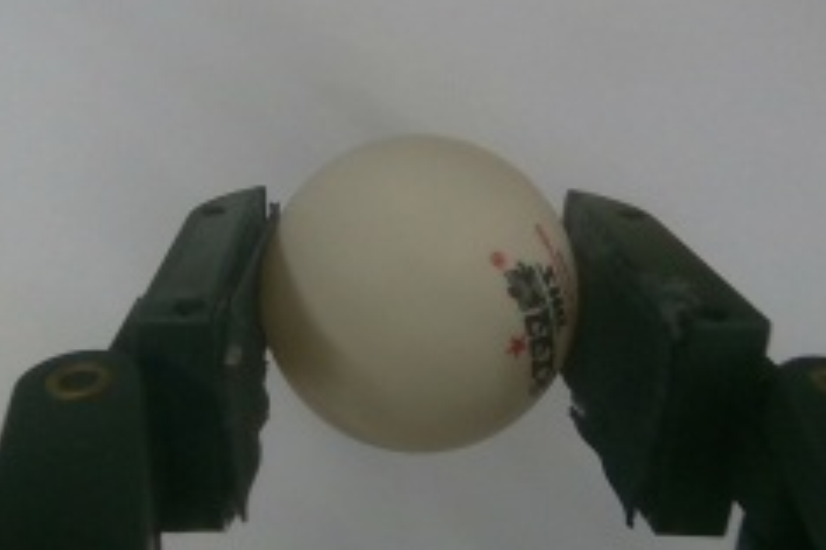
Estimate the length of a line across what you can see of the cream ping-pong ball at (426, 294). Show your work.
Actual size ≈ 3.6 cm
Opposite edges: (264, 294), (575, 294)
Apparent size = 575 - 264 = 311 px
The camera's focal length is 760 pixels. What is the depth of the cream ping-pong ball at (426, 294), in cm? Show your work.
Depth = focal length * actual size / apparent size = 760 * 3.6 / 311 = 8.8 cm
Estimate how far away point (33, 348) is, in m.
0.21
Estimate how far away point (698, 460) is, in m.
0.07
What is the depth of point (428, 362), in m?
0.08
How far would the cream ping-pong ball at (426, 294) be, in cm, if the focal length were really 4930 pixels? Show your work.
Depth = focal length * actual size / apparent size = 4930 * 3.6 / 311 = 57.1 cm
